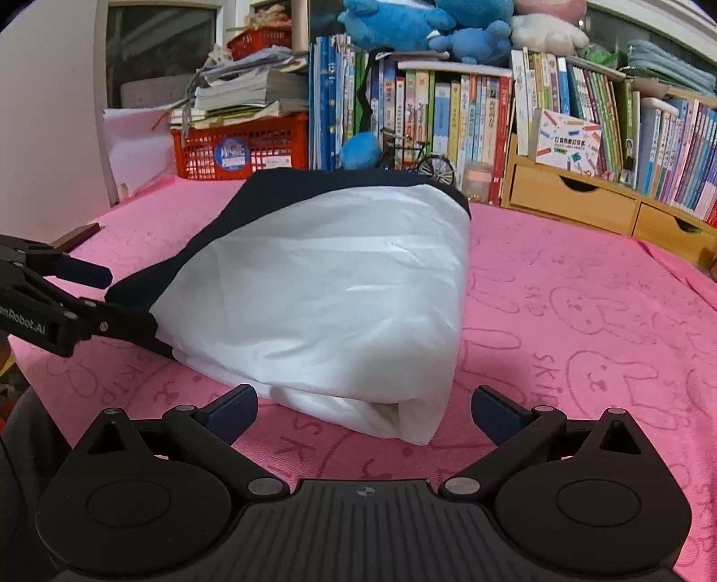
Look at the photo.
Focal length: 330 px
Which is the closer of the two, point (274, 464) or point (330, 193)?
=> point (274, 464)
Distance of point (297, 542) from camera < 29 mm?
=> nope
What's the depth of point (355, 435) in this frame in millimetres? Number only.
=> 168
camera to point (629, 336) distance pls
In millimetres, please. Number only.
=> 237
